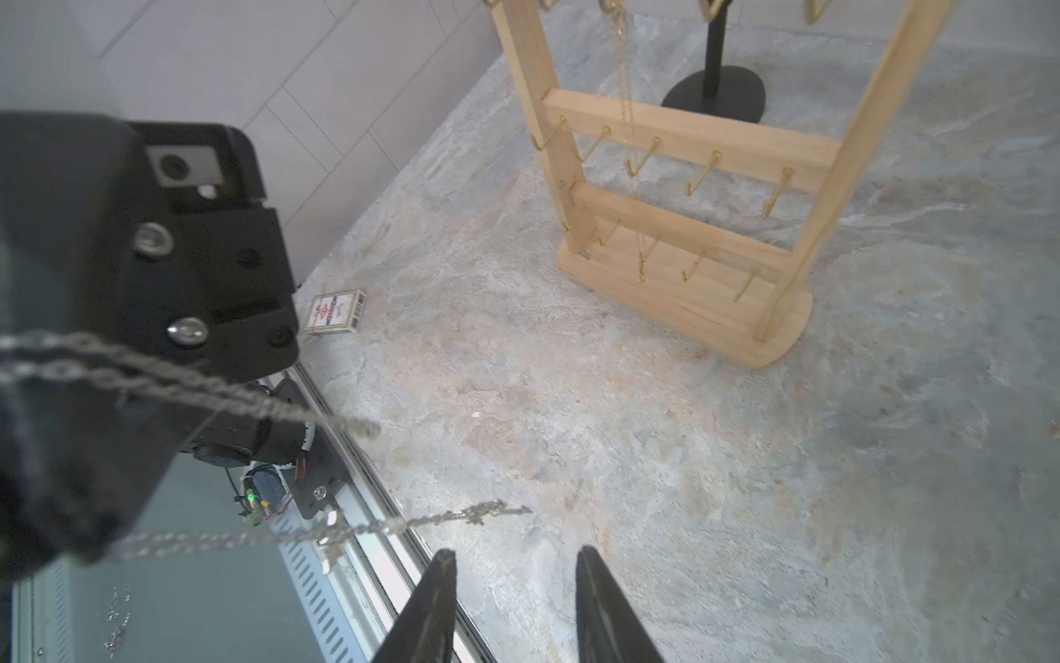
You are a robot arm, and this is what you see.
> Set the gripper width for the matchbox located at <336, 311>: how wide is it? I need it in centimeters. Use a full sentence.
The width of the matchbox located at <336, 311> is 6.3 centimeters.
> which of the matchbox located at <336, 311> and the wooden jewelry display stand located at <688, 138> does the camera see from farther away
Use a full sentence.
In terms of distance to the camera, between the matchbox located at <336, 311> and the wooden jewelry display stand located at <688, 138> the larger belongs to the matchbox.
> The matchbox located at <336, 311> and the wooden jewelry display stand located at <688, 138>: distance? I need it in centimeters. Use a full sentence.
Taking depth into account, the matchbox located at <336, 311> and the wooden jewelry display stand located at <688, 138> are 50.0 centimeters apart.
